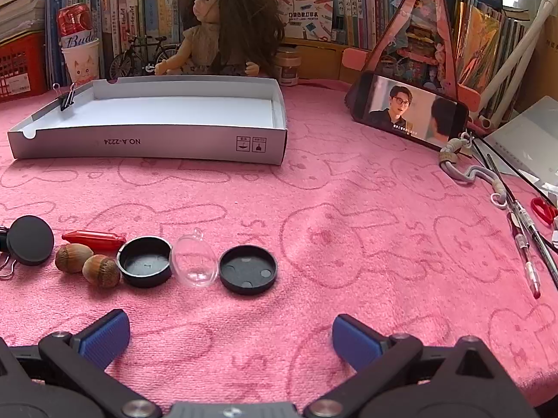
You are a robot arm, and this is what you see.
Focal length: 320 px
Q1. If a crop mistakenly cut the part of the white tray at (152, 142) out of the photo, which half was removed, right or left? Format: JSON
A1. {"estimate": "left"}

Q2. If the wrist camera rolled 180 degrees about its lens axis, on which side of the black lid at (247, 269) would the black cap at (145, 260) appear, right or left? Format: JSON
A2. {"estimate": "right"}

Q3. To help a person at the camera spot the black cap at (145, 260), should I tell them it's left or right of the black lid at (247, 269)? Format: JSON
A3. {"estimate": "left"}

